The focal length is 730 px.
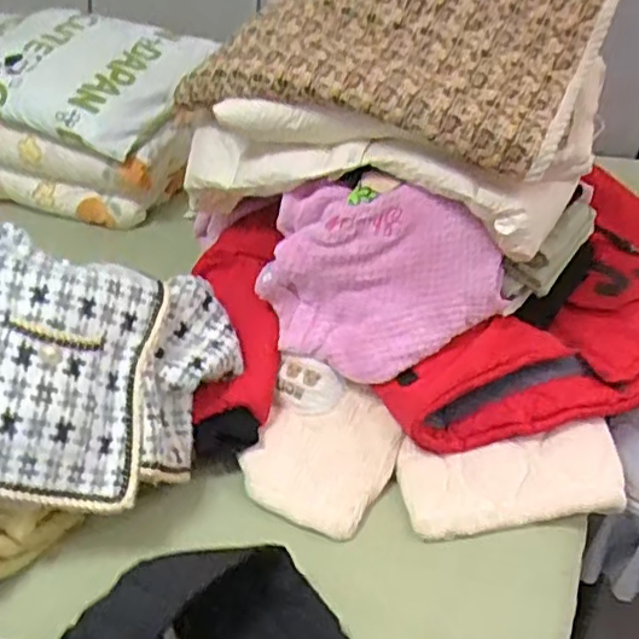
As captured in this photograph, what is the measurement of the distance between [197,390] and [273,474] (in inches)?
5.49

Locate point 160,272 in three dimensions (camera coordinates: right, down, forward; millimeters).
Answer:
(-321, -95, 1474)

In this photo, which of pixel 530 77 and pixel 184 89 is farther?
pixel 184 89

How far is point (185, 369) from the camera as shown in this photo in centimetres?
85.5

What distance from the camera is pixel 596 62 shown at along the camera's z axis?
95.1 cm

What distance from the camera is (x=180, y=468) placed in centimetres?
85.5

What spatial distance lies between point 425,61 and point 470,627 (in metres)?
0.636

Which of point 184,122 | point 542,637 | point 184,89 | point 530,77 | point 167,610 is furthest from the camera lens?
point 184,122

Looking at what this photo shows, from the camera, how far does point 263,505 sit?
2.867 feet

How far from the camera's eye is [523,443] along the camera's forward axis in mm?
878

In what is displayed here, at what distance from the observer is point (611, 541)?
0.916 meters

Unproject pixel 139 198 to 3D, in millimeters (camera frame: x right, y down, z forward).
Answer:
(-328, -221, 1334)

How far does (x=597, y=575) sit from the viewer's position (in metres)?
0.949

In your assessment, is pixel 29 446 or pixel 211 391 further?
pixel 211 391

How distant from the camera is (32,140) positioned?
1.333 m

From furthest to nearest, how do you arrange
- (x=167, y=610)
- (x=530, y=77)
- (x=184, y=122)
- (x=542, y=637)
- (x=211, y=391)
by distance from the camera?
(x=184, y=122) > (x=211, y=391) > (x=530, y=77) > (x=542, y=637) > (x=167, y=610)

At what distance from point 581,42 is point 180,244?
2.707ft

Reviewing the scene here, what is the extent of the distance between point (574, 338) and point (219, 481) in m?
0.490

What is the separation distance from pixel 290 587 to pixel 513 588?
0.788 feet

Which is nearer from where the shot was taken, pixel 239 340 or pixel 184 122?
pixel 239 340

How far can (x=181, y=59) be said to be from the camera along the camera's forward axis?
4.419 feet

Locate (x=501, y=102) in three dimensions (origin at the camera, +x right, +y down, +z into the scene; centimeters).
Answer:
(20.6, -24.5, 81.4)

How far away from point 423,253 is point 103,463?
0.439 m
